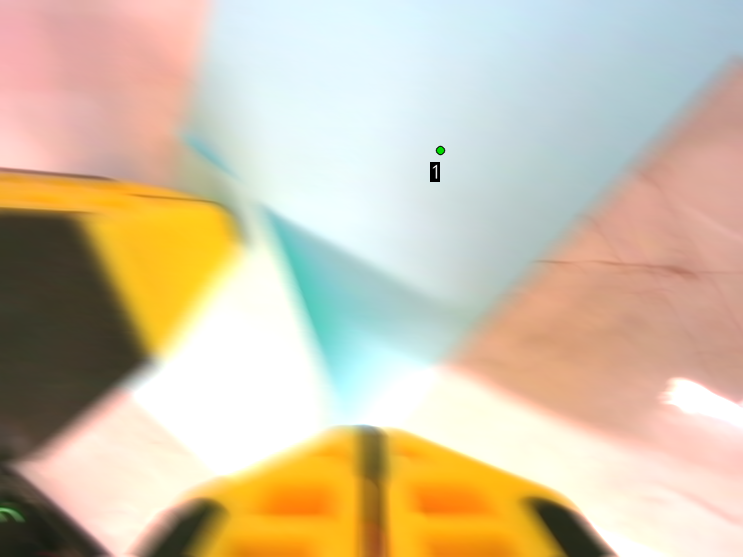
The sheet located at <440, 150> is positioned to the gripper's right.
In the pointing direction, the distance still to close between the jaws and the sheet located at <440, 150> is 0.023 meters.
